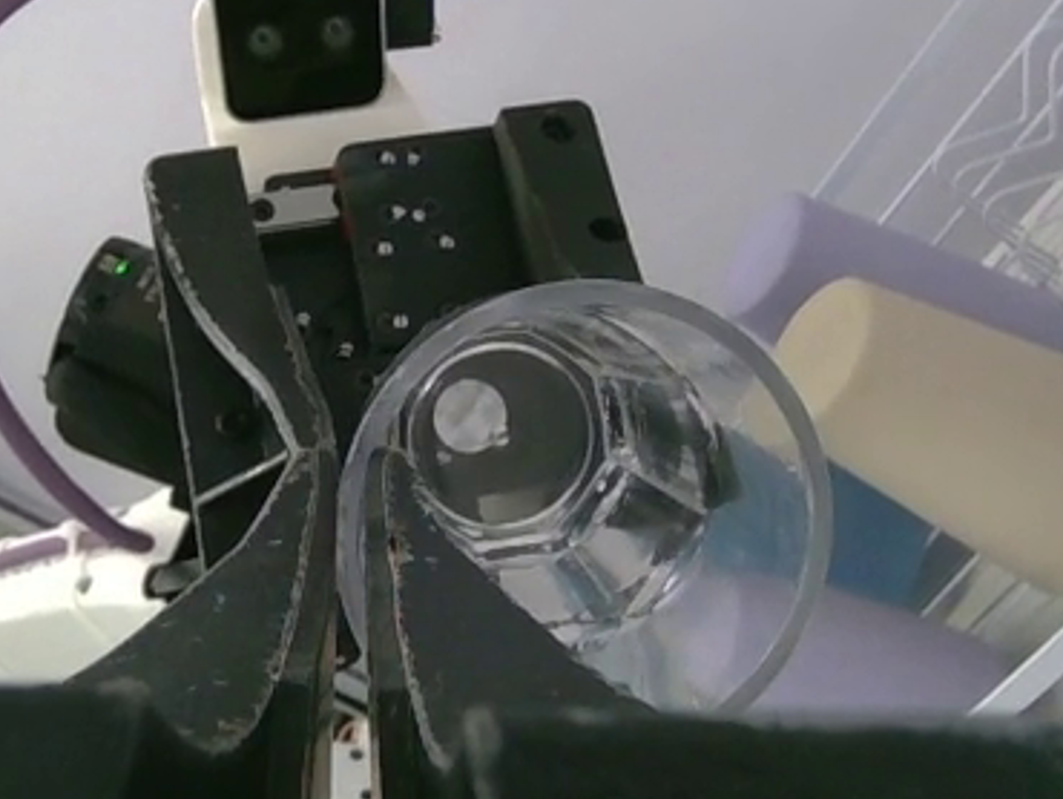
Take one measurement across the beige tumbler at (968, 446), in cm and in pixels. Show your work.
Physical size: about 7.1 cm
Edges: (926, 516), (1030, 344)
Size in pixels = sqrt((1030 - 926)^2 + (516 - 344)^2) = 201 px
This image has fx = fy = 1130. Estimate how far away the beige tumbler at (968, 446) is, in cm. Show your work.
Distance from the camera = focal length * physical size / size in pixels = 1130 * 7.1 / 201 = 39.9 cm
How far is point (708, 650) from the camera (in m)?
0.158
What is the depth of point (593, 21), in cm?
63.6
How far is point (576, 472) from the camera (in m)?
0.175
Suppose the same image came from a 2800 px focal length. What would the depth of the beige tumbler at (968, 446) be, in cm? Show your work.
Distance from the camera = focal length * physical size / size in pixels = 2800 * 7.1 / 201 = 98.9 cm
